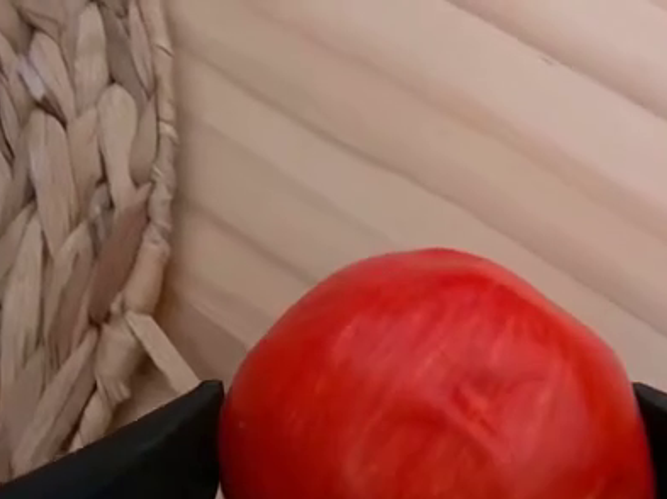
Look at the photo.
Prompt: How far am I from the red apple at pixel column 431, row 423, measured at the fingertips?
Response: roughly 36 mm

